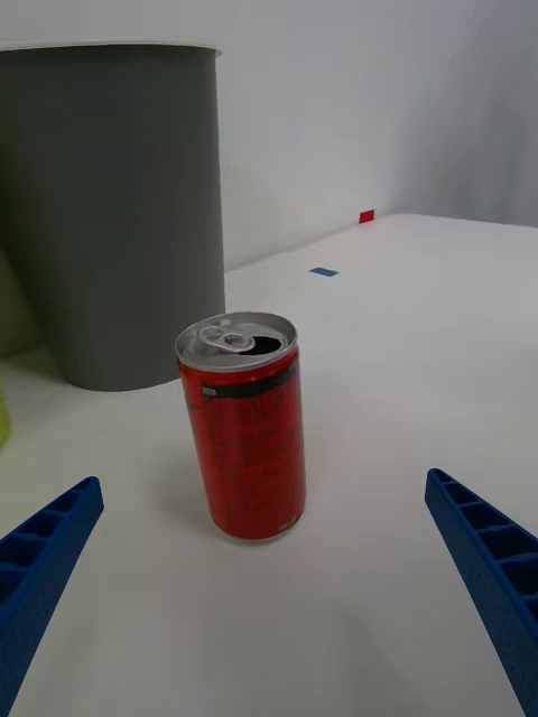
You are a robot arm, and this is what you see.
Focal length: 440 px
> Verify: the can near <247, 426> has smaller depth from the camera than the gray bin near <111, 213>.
yep
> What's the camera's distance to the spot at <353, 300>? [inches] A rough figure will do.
19
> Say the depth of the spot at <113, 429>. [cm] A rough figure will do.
31
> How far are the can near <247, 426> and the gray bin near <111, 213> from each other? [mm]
183
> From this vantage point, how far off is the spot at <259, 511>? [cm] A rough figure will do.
21
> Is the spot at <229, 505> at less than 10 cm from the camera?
nope
